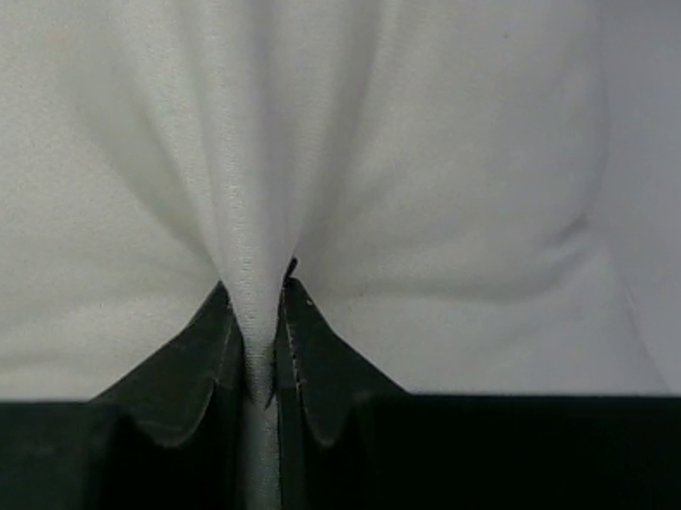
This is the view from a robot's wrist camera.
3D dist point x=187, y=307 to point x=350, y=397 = 0.069 metres
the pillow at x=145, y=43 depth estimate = 0.133 metres
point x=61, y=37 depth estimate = 0.131 metres
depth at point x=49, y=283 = 0.135 metres
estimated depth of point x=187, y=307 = 0.141 metres
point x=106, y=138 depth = 0.130 metres
